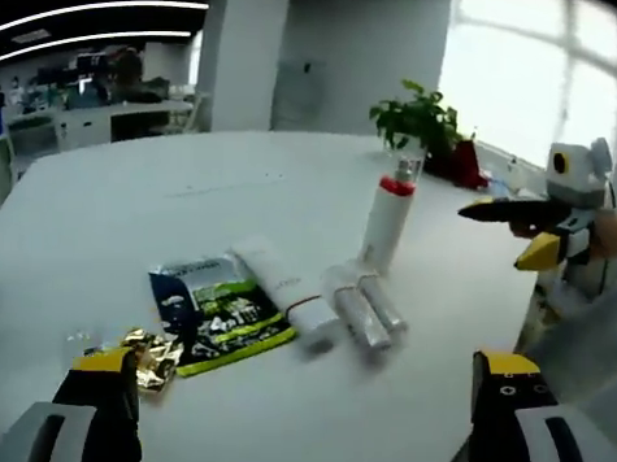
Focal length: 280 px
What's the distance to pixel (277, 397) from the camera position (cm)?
19.6
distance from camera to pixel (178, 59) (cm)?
477.7
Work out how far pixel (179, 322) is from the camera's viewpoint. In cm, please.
24.1
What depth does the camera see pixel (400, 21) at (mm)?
2135
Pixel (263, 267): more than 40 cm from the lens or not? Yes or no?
no
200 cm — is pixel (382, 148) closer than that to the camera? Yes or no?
yes
